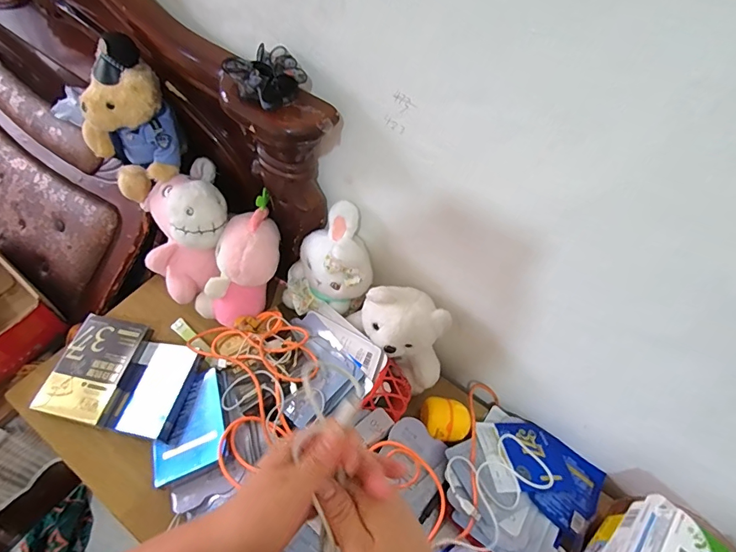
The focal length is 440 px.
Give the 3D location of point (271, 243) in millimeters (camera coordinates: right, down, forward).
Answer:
(-160, -53, 724)

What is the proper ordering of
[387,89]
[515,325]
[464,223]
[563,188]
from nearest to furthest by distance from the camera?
[563,188]
[387,89]
[464,223]
[515,325]

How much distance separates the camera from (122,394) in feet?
2.291

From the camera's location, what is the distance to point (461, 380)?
2.764ft

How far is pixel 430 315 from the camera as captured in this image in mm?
670

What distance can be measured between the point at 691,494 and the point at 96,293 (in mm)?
1047

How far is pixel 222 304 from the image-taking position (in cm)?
75.2

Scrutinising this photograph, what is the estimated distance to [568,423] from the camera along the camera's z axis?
74.6 cm

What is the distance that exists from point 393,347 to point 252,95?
1.316ft

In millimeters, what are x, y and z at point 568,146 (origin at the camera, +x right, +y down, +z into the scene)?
(192, -125, 440)

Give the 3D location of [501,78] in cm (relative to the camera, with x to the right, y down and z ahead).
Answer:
(12.8, -19.2, 43.9)

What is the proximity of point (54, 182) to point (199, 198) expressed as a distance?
38.3 centimetres

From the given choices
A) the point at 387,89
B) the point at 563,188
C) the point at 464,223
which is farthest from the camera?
the point at 464,223

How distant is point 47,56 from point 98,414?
972 mm

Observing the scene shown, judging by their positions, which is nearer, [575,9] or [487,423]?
[575,9]

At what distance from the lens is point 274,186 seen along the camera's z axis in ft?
2.237

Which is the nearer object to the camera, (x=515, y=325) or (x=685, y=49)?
(x=685, y=49)

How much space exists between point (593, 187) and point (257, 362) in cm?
53.8

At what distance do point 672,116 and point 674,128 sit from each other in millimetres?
11

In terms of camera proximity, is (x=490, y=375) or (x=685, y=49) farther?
(x=490, y=375)

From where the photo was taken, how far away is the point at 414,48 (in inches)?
18.22

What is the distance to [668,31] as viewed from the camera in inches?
13.83

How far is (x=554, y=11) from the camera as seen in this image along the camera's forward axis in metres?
0.382
